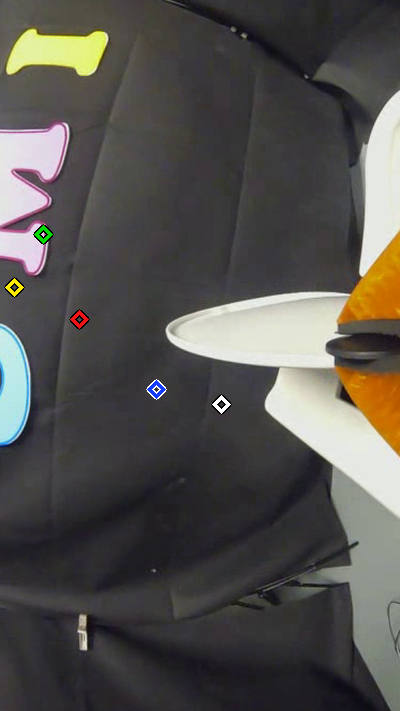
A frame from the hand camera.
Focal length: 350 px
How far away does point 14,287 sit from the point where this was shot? The camera is 0.663 m from point 14,287.
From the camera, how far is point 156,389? 0.834 m or so.
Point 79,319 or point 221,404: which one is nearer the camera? Pretty sure it's point 79,319.
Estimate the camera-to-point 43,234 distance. 0.668 m from the camera.
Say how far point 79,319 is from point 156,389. Roughly 0.272 m.
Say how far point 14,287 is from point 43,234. roughly 0.143 m
